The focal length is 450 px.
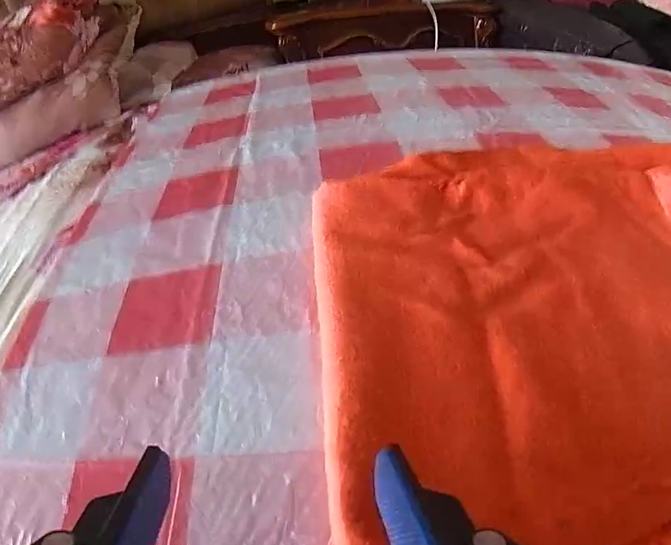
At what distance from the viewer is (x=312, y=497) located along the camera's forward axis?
0.449 ft

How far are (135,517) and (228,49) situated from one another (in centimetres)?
142.1

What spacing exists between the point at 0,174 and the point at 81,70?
0.325 meters

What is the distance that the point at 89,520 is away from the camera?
71mm

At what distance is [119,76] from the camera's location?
969 mm

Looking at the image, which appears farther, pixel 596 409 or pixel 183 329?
pixel 183 329

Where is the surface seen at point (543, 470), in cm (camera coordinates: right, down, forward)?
(7.0, 6.1, 12.6)

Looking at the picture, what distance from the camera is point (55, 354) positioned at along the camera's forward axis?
202 millimetres

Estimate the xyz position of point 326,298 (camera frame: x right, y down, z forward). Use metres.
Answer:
(-0.004, 0.011, 0.188)

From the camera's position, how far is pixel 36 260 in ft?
1.662

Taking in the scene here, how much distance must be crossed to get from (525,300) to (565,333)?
0.89 inches

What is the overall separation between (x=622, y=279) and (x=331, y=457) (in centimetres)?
15.3

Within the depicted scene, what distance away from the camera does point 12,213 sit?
65.4 cm

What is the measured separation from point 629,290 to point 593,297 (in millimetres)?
21

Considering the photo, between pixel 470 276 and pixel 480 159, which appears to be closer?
pixel 470 276

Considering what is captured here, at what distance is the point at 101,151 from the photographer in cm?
76.4

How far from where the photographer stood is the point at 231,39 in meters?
1.262

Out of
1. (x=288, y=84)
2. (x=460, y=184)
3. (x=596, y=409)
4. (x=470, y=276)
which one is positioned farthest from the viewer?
(x=288, y=84)

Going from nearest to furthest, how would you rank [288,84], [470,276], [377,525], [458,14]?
1. [377,525]
2. [470,276]
3. [288,84]
4. [458,14]

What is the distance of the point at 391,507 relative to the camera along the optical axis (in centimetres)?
9.7

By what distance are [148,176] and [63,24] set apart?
724 millimetres

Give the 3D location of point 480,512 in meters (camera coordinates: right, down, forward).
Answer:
(0.047, 0.071, 0.119)

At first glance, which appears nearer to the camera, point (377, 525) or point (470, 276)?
point (377, 525)
